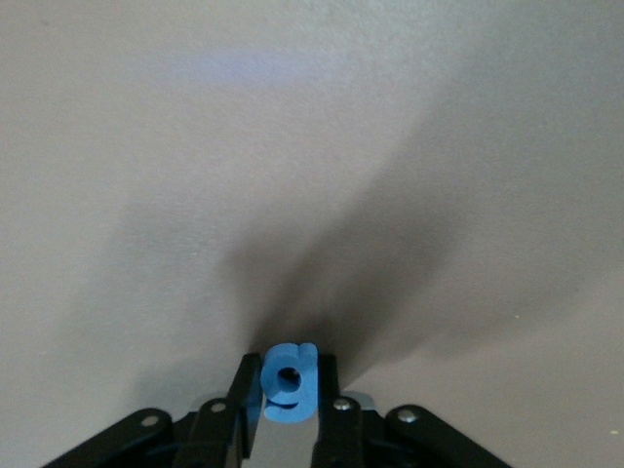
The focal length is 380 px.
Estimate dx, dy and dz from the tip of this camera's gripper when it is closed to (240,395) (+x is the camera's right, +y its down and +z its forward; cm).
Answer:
(-1.4, -0.6, -3.8)

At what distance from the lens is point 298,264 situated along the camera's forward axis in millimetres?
144

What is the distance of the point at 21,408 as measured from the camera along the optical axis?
0.167 m

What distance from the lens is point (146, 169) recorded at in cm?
13.6

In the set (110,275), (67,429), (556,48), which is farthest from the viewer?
(67,429)

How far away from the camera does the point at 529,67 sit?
4.80 inches

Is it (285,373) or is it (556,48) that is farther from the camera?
(285,373)

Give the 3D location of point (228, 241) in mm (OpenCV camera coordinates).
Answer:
(-32, 2, 143)

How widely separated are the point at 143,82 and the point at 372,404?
0.152m

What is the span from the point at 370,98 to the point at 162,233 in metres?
0.090

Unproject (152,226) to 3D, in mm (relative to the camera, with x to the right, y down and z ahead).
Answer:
(-61, -3, 142)

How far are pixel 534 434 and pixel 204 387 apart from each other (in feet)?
0.470

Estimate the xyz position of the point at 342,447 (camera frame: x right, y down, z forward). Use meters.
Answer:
(0.007, 0.051, 0.090)

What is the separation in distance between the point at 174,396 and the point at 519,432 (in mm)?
150

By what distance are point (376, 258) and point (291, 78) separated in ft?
0.232

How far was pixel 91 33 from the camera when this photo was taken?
124 mm

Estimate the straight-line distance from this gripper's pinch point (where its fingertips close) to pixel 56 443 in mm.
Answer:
114

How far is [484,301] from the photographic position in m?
0.145

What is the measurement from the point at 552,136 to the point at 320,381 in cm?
11.7

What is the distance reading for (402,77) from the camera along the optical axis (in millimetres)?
124

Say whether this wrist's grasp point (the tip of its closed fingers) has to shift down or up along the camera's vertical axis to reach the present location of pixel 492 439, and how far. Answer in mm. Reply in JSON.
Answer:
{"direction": "down", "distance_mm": 29}

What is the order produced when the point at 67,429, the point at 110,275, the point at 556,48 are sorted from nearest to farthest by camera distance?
the point at 556,48
the point at 110,275
the point at 67,429

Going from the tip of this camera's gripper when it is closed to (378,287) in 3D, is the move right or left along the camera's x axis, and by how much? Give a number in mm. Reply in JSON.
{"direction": "right", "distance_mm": 36}

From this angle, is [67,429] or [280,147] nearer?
[280,147]

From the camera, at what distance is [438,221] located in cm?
13.7

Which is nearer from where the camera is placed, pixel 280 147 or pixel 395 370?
pixel 280 147

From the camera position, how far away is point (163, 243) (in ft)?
0.471
